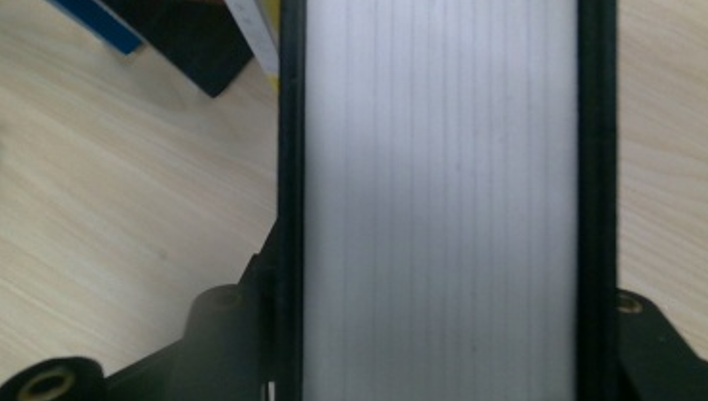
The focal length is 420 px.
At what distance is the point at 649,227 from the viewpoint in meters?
0.256

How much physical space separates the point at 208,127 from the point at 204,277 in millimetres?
95

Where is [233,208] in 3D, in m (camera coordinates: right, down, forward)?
(-0.076, 0.005, 0.264)

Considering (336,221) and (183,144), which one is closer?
(336,221)

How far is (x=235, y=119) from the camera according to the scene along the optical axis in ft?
0.872

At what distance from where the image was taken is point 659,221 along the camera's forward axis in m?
0.256

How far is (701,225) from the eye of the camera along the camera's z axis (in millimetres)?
255

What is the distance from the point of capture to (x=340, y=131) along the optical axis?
6.0 cm

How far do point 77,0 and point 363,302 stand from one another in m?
0.245

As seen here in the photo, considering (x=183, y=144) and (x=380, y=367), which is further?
(x=183, y=144)

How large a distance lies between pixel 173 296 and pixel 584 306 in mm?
255

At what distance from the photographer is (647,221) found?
0.256 metres

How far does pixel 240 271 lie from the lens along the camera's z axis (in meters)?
0.262

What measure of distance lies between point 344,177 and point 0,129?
31.1 centimetres

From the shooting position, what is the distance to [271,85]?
259 mm

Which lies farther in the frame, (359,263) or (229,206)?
(229,206)

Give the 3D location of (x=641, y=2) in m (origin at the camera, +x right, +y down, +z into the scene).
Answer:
(0.184, -0.126, 0.263)

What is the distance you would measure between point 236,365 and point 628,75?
295 mm

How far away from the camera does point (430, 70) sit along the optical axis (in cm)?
6.0

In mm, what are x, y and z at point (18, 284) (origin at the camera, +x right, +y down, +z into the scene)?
(-213, 54, 265)

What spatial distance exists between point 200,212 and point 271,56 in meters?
0.118
